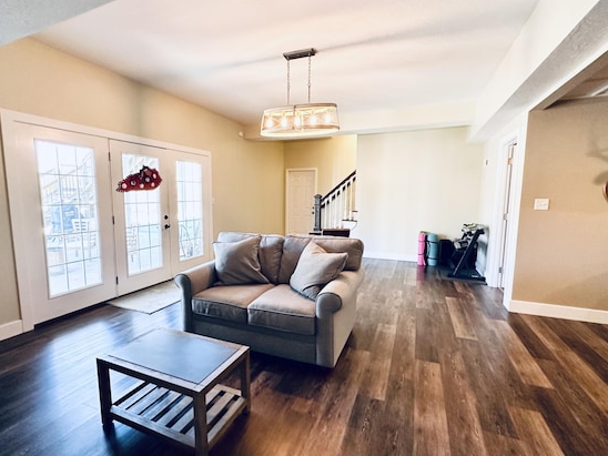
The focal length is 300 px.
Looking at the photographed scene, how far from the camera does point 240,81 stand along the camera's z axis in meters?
3.91

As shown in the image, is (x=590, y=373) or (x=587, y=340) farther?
(x=587, y=340)

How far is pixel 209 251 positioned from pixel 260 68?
3.21 meters

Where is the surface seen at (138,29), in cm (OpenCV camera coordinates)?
(-149, -178, 262)

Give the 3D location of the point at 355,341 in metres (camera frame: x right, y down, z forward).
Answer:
(0.48, 1.06, 2.84)

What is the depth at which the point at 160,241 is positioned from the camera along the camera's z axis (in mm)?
4361

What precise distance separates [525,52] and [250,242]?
293 cm

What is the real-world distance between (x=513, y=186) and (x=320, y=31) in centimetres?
307

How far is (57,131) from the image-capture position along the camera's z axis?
2.97 meters

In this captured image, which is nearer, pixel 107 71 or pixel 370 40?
pixel 370 40

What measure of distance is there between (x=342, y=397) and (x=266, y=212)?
566 cm

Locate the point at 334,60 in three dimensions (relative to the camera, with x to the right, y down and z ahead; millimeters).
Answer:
(330, -1859, 3341)

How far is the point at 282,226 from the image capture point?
8222 millimetres

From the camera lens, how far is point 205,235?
5.27 meters

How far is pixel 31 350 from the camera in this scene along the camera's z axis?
2.49 m

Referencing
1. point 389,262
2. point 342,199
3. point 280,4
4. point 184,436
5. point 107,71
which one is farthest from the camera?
point 342,199

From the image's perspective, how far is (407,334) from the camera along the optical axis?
2.97 metres

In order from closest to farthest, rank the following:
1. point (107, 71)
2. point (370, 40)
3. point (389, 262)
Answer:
point (370, 40)
point (107, 71)
point (389, 262)

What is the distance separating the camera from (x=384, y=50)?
10.3ft

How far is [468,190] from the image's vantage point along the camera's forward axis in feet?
18.9

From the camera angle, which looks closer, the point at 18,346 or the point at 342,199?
the point at 18,346

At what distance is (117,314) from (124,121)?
93.6 inches

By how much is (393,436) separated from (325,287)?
3.24ft
